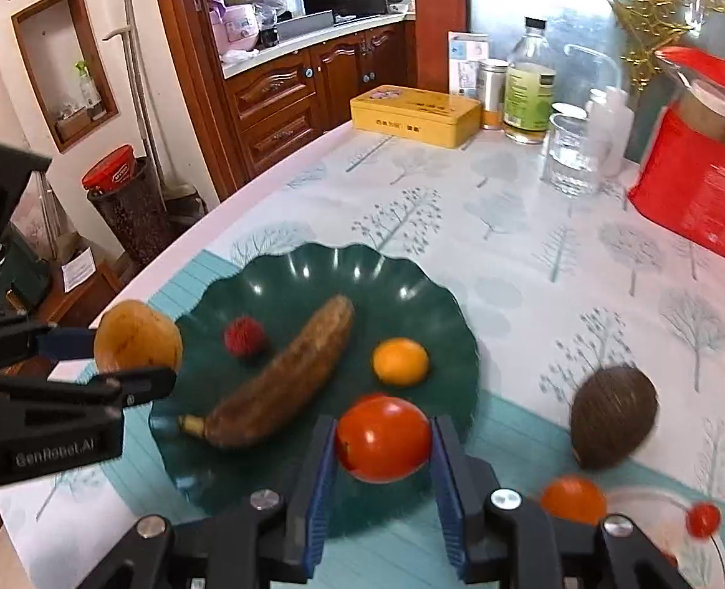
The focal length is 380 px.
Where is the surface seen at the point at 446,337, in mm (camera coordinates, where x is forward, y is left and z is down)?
(268, -60, 31)

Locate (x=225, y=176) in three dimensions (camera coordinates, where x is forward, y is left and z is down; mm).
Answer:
(1203, 468, -407)

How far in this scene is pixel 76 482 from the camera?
0.742 feet

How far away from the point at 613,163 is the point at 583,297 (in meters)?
0.272

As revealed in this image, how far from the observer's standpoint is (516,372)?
0.262 metres

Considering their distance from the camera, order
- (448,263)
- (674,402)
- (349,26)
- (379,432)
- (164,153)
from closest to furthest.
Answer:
(379,432) < (674,402) < (448,263) < (164,153) < (349,26)

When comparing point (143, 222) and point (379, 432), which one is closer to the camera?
point (379, 432)

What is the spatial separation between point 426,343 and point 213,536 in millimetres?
229

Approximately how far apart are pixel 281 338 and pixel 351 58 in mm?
1691

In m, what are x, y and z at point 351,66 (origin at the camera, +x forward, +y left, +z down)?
(1.561, 0.062, -1.074)

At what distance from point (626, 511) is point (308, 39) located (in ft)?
5.448

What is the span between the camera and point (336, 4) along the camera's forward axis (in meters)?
1.503

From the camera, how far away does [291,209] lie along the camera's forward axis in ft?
1.409

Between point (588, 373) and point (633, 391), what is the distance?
72 mm

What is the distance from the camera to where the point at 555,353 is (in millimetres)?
268

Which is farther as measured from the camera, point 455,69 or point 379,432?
point 455,69

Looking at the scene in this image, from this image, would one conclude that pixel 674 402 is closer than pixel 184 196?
Yes

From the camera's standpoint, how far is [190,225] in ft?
4.534

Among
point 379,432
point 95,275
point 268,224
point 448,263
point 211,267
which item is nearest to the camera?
point 379,432

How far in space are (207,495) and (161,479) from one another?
0.060 metres

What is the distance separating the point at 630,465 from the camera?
198 mm

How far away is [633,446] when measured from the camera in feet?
0.569

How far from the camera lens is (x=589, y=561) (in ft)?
0.178
